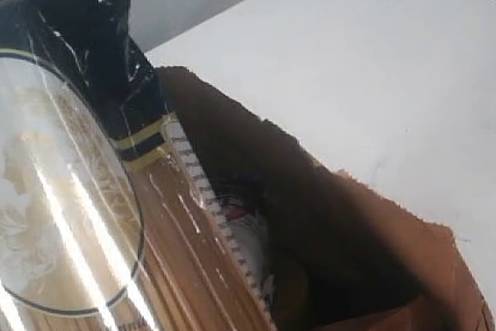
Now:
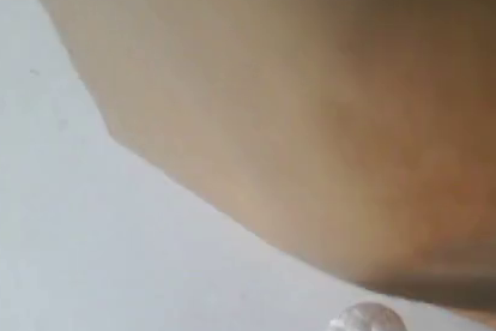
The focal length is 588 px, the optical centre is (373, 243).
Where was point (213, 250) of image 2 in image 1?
out of view
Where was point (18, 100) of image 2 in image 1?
out of view
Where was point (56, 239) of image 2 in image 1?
out of view
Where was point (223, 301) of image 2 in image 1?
out of view
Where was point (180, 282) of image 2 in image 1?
out of view
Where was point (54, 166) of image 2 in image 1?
out of view
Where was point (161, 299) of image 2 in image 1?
out of view
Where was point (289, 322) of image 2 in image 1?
out of view
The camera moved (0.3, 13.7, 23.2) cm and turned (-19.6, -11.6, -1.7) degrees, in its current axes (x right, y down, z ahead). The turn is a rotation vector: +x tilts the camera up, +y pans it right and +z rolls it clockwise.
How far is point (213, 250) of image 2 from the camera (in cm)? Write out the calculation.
In image 1: out of view, so can't triangulate
Depth by eye ≈ 18.0 cm
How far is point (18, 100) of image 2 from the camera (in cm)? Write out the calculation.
In image 1: out of view, so can't triangulate
Depth by eye ≈ 19.0 cm
